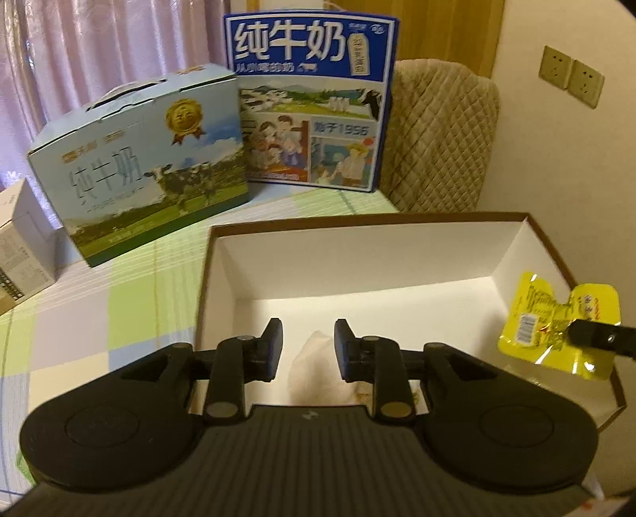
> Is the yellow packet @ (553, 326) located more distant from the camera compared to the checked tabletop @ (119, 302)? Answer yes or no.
no
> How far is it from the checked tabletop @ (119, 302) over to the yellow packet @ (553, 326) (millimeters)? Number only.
456
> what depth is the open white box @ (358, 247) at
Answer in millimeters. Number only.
282
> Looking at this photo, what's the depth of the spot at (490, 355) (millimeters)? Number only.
282
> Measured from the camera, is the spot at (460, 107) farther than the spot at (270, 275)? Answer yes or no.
yes
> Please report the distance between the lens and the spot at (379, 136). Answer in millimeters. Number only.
396
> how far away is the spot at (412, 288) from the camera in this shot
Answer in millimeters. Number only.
345
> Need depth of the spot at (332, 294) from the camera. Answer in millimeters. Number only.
336
